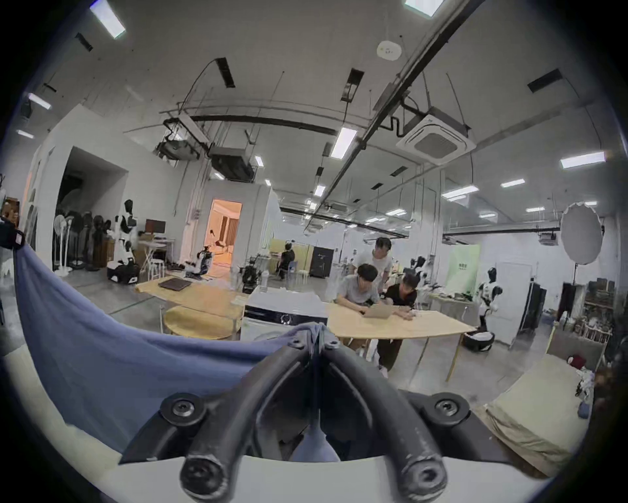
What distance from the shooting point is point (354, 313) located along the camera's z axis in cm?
172.8

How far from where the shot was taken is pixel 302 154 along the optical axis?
285.27 inches

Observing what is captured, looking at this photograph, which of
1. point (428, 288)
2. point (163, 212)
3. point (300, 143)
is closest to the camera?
point (428, 288)

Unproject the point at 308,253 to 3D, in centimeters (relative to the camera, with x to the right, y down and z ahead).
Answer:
(-21.9, 6.8, 765.8)

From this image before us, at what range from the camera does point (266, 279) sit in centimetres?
259.9

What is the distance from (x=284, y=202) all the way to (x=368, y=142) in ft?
16.760

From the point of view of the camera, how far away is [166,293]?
1141 millimetres

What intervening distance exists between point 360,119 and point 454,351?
16.854ft

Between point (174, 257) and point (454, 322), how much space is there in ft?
22.216

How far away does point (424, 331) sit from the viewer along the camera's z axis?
1.400 meters

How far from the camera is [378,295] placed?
2.143 m

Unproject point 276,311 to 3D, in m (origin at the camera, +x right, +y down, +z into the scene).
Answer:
(-0.243, 0.391, 1.166)

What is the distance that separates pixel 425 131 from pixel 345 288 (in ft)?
8.322

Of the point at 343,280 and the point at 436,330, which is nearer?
the point at 436,330

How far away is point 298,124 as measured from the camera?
3.179 m

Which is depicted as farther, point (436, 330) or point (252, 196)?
point (252, 196)

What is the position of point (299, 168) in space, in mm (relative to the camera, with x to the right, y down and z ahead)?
(-687, -4056, 8458)

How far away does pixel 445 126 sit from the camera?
1.759 meters

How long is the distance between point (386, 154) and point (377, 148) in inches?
19.49

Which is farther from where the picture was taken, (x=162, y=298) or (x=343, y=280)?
(x=343, y=280)

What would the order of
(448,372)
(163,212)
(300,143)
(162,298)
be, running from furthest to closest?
1. (300,143)
2. (163,212)
3. (448,372)
4. (162,298)

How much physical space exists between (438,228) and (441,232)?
0.205 m

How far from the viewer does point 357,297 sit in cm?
205.4
